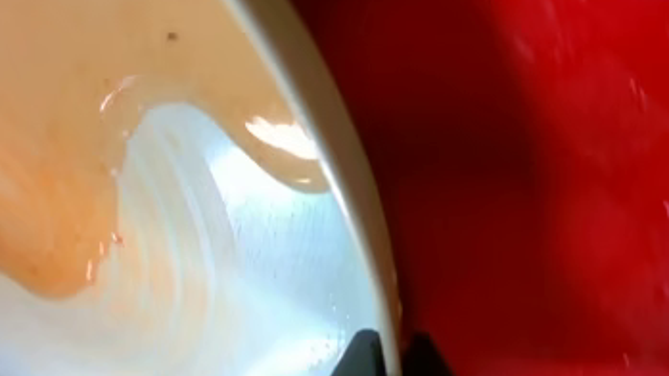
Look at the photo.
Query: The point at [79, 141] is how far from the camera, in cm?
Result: 11.2 centimeters.
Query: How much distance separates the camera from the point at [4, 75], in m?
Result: 0.111 meters.
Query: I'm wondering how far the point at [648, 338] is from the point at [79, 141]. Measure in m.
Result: 0.097 meters.
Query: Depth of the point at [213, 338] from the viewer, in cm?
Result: 12.2 centimeters.
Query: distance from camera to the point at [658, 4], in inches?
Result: 2.5 inches.
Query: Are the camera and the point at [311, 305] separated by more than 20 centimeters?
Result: No.
